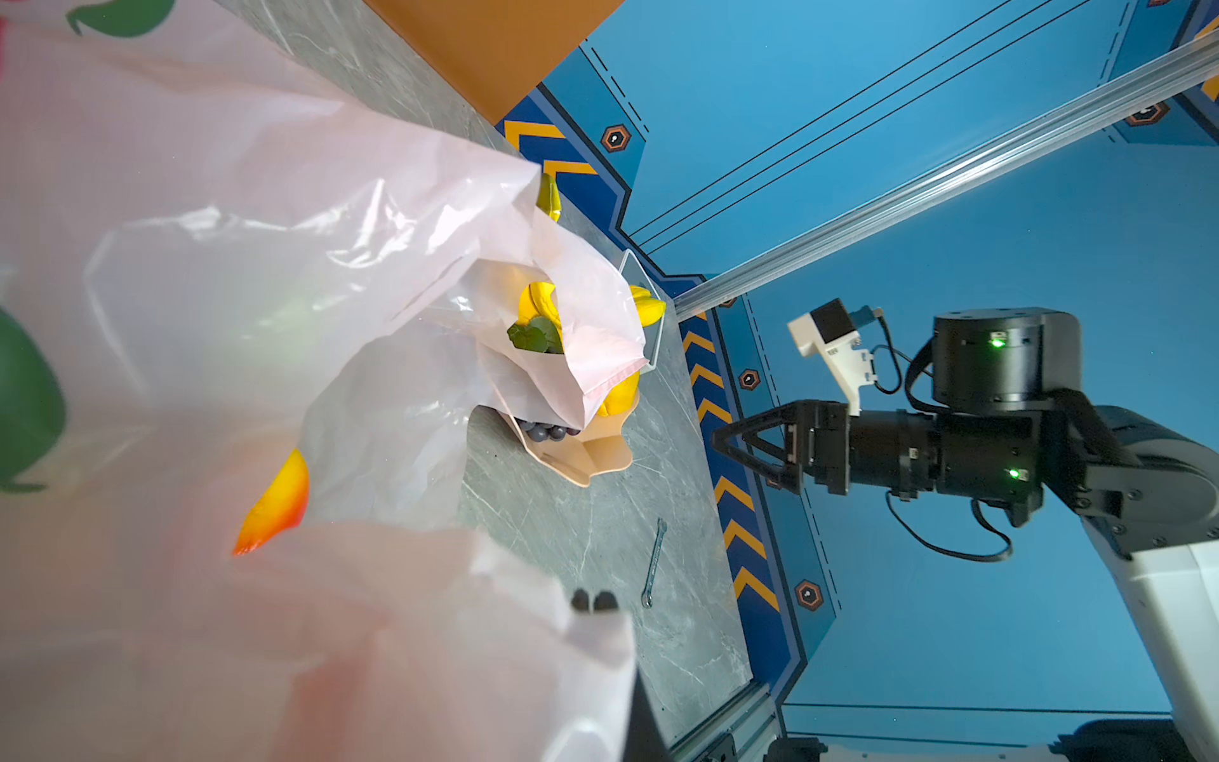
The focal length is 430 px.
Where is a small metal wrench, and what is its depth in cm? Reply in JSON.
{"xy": [662, 528], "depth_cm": 61.2}
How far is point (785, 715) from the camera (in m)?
0.709
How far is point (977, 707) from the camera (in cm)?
58.7
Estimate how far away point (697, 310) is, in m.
1.035
